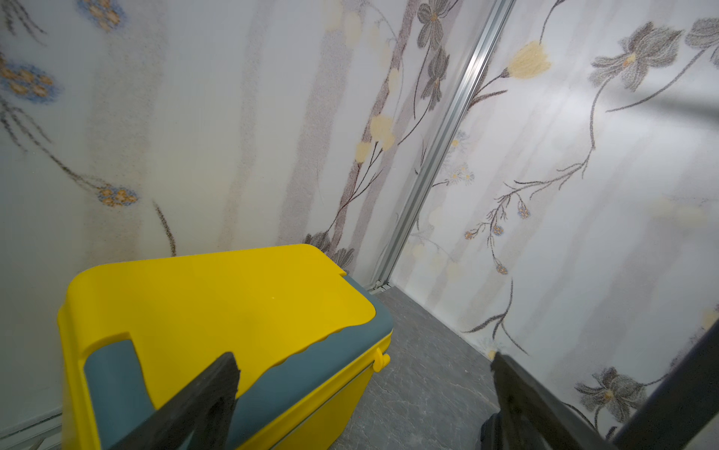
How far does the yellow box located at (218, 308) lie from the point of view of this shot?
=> 16.7 centimetres
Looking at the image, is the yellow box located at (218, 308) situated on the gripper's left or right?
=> left
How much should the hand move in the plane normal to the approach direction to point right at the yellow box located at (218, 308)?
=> left 9.9 centimetres; down 3.5 centimetres
